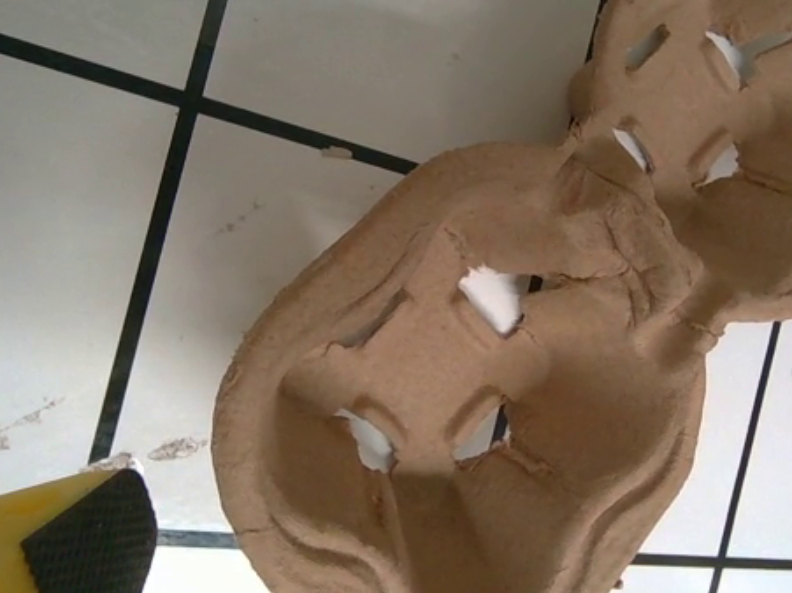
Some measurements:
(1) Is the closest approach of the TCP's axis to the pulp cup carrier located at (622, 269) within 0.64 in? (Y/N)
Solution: N
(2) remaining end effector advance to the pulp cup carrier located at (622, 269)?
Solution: around 8.2 cm
